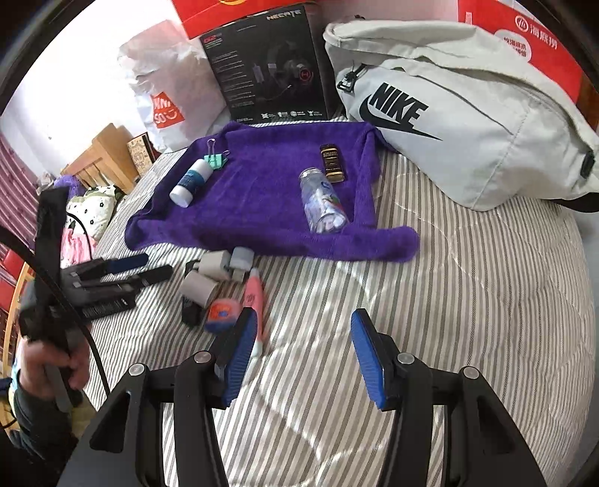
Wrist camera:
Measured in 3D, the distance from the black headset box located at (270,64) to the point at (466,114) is 32.2cm.
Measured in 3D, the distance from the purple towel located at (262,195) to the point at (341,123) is 15.6cm.
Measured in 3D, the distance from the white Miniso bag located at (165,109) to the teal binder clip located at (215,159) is 17.7cm.
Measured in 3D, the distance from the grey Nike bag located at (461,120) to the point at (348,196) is 15.6cm.
